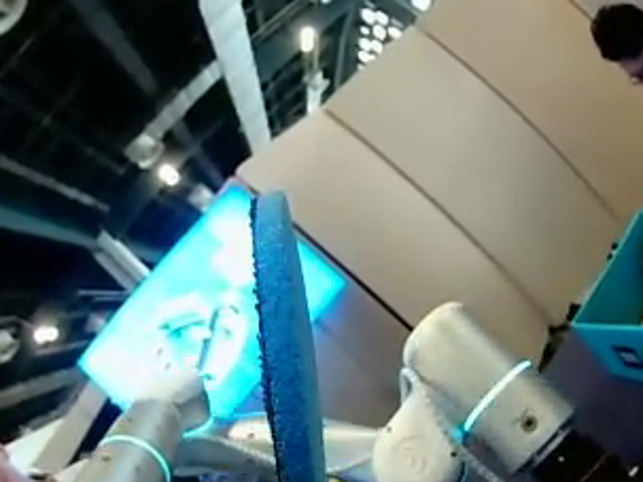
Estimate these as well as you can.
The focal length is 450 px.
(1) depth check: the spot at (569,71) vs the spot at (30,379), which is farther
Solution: the spot at (30,379)
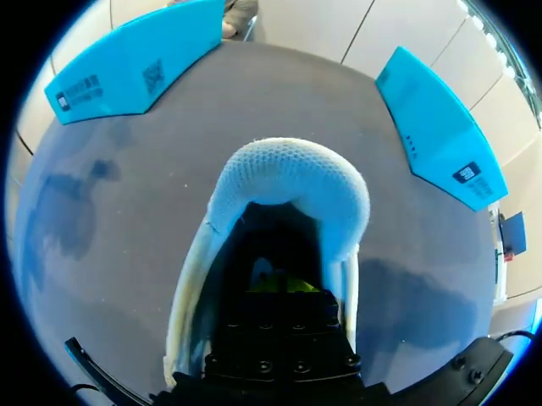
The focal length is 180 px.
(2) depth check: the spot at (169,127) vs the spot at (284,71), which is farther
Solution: the spot at (284,71)
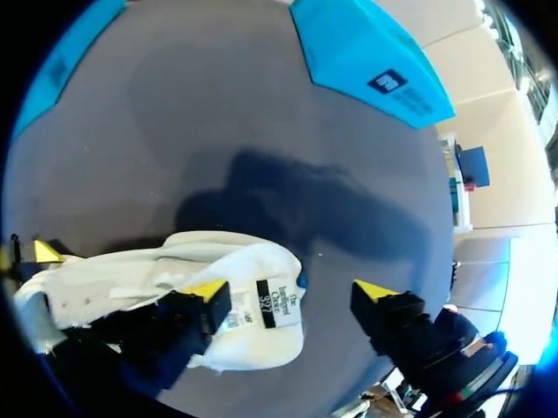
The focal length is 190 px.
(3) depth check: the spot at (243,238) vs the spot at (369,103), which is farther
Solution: the spot at (369,103)
